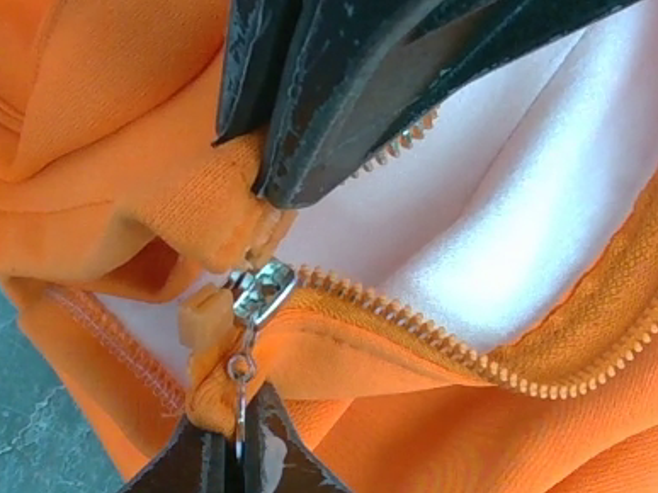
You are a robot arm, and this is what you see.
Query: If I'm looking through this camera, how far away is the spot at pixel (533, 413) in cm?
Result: 17.7
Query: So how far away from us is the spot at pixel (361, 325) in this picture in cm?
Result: 13.1
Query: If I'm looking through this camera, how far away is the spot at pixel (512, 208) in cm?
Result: 15.6
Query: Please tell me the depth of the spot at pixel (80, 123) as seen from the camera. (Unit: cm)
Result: 15.3
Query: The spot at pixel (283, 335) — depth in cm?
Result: 12.8
